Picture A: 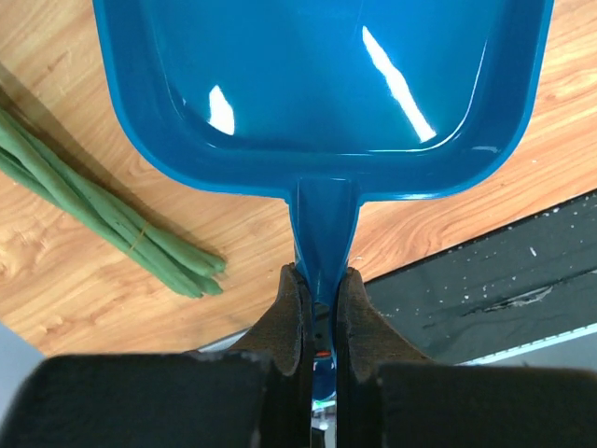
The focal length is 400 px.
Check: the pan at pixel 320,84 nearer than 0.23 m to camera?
Yes

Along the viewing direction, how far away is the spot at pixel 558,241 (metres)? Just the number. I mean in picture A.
0.277

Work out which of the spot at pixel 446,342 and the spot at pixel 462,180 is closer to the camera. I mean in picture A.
spot at pixel 462,180

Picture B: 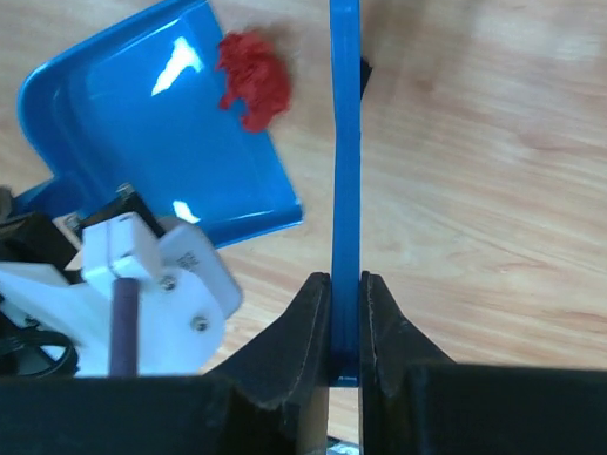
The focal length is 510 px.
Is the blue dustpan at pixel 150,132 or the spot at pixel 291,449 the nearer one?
spot at pixel 291,449

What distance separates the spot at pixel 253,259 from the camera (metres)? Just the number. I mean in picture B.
0.306

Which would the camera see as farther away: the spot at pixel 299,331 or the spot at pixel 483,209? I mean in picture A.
spot at pixel 483,209

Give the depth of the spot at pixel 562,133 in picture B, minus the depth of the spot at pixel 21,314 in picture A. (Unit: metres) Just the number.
-0.197

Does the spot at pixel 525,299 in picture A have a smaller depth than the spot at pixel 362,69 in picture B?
No

